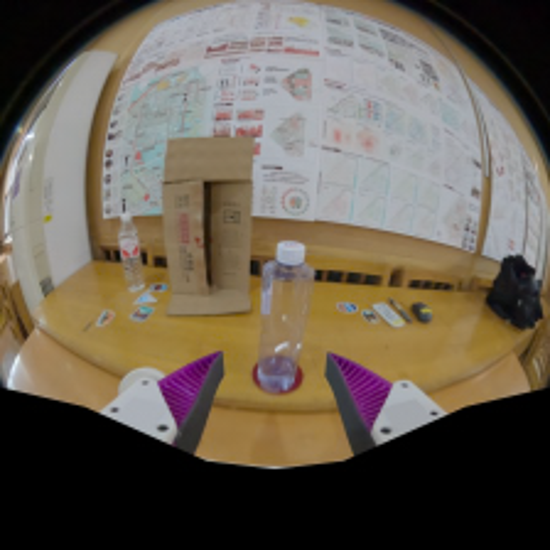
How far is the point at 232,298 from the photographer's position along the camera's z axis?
54.8 cm

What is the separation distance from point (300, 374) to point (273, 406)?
7.9 centimetres

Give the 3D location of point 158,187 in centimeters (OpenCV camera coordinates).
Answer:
(-40.5, -29.9, 62.0)

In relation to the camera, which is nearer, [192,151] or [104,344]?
[104,344]

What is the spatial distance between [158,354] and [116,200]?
0.661 meters

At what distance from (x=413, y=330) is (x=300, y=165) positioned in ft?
1.881

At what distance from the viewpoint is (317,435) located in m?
0.272

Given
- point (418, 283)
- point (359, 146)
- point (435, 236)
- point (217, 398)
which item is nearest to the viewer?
point (217, 398)

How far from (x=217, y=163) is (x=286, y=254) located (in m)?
0.338

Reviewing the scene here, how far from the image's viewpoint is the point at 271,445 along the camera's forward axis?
25.3 cm

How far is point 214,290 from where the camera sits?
1.886 feet

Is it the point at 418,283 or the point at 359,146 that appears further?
the point at 418,283

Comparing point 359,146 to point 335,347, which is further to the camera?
point 359,146

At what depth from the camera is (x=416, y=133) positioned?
506 millimetres

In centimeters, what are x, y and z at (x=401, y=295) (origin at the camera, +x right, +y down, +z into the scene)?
(43.9, 7.5, 65.5)

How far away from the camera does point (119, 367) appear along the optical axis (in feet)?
0.963

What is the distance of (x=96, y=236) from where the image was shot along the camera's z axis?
0.704 meters

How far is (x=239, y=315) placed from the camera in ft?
1.644

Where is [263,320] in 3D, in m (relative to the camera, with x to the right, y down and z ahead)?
(-0.015, 0.059, 0.271)

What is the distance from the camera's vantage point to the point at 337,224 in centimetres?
67.9

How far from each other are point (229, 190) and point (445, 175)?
0.796 meters

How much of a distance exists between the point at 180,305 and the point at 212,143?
1.298 ft

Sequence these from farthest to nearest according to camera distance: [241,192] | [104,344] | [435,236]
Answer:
1. [435,236]
2. [241,192]
3. [104,344]
